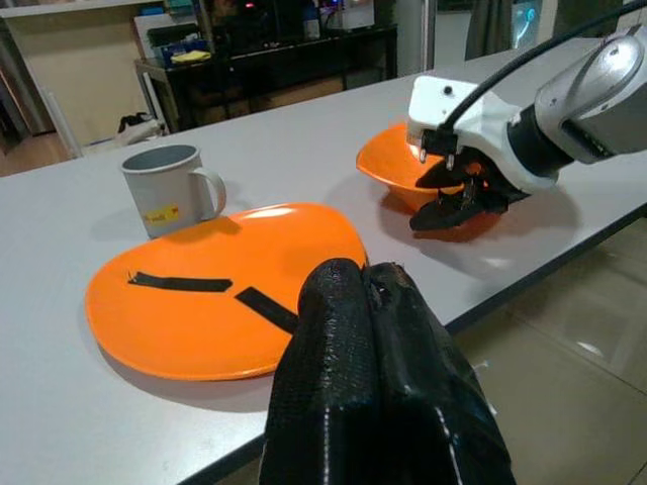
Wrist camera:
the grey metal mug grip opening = 8.3 centimetres
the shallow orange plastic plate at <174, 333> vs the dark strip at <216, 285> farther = the dark strip
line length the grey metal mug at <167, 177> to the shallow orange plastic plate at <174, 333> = 16.1 centimetres
